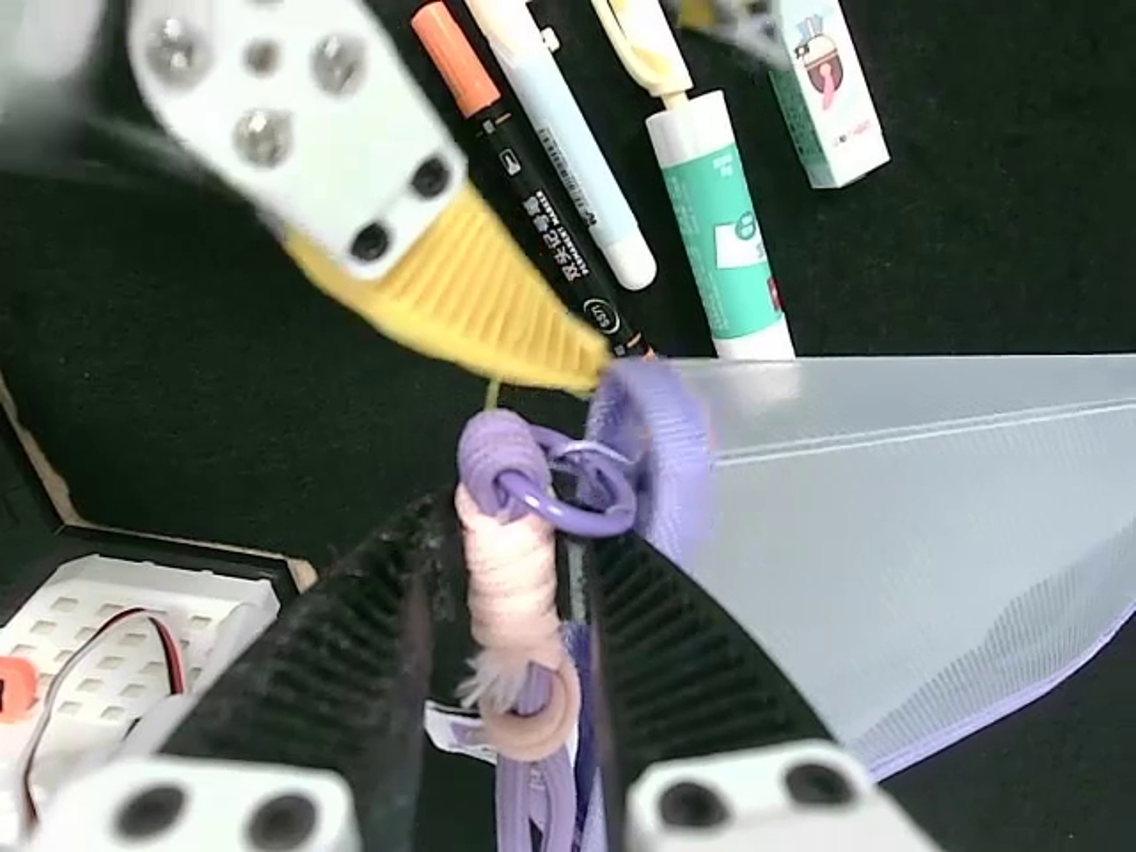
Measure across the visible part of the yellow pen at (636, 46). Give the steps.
Physical span: about 1.4 cm
Edge pixels: (618, 55), (670, 32)
Span in the image = sqrt((670 - 618)^2 + (55 - 32)^2) = 57 px
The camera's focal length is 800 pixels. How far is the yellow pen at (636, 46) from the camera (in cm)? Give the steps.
Distance = focal length * physical span / span in the image = 800 * 1.4 / 57 = 19.6 cm
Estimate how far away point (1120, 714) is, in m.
0.291
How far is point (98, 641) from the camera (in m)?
0.215
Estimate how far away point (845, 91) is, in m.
0.207
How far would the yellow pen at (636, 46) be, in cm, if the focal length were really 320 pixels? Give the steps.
Distance = focal length * physical span / span in the image = 320 * 1.4 / 57 = 7.9 cm
